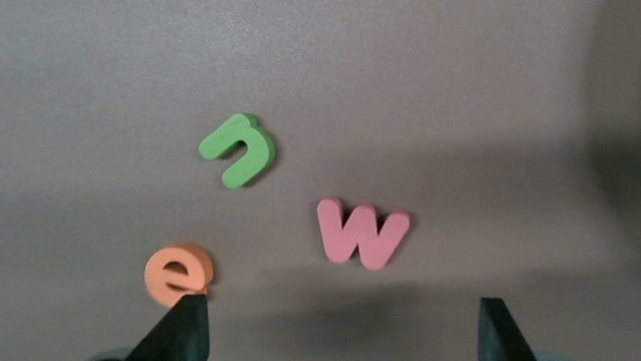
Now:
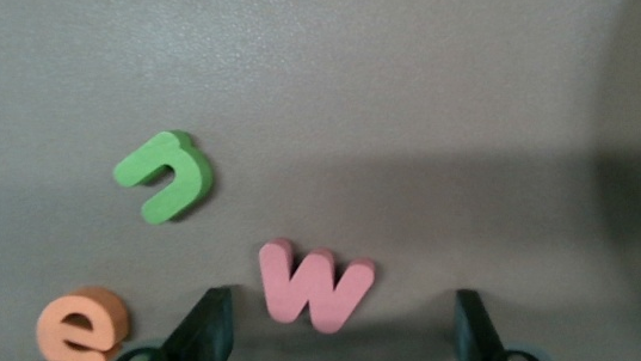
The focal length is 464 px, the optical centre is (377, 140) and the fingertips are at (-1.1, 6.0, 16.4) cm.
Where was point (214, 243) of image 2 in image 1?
[279, 202]
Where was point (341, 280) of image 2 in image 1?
[383, 227]
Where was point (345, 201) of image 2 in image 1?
[383, 164]
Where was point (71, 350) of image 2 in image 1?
[171, 291]
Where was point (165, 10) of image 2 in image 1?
[231, 16]
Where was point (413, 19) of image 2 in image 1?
[432, 14]
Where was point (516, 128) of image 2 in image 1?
[520, 102]
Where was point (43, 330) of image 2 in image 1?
[149, 276]
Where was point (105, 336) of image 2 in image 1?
[197, 278]
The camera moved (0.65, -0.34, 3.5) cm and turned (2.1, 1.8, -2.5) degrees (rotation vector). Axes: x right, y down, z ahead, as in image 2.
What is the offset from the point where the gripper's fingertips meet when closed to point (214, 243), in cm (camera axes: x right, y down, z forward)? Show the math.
In image 1: (279, 202)
Lens distortion: small
With the camera's turn undone = (279, 202) rotated by (-2.1, -1.8, 2.5) degrees = (260, 215)
Shift in x = 260 - 214 = 46 px
Pixels from centre = 260 - 377 = -117 px
Depth = (focal length * move right - pixels from centre * move ahead) / shift = (464 * 0.65 - (-117) * 3.5) / 46 = (301.6 - (-409.5)) / 46 = 711.1 / 46 = 15.5 cm
Right of the camera = (x - centre x) * depth / focal length = (214 - 377) * 15.5 / 464 = -5.4 cm
Down from the camera = (y - centre y) * depth / focal length = (243 - 140) * 15.5 / 464 = 3.4 cm
Offset = (right, down, depth) - fingertips = (-5.4, 3.4, 15.5) - (-1.1, 6.0, 16.4) = (-4.3, -2.6, -0.9) cm
Between the fingers? no
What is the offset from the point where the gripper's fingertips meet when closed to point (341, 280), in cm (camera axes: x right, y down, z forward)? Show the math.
In image 1: (383, 227)
Lens distortion: small
With the camera's turn undone = (383, 227) rotated by (-2.1, -1.8, 2.5) degrees = (364, 245)
Shift in y = 245 - 280 = -35 px
Pixels from centre = 245 - 140 = 105 px
Depth = (focal length * move down - pixels from centre * move ahead) / shift = (464 * (-0.34) - 105 * 3.5) / (-35) = (-157.76 - 367.5) / (-35) = -525.26 / (-35) = 15.0 cm
Right of the camera = (x - centre x) * depth / focal length = (341 - 377) * 15.0 / 464 = -1.2 cm
Down from the camera = (y - centre y) * depth / focal length = (280 - 140) * 15.0 / 464 = 4.5 cm
Offset = (right, down, depth) - fingertips = (-1.2, 4.5, 15.0) - (-1.1, 6.0, 16.4) = (-0.1, -1.5, -1.4) cm
Between the fingers? maybe
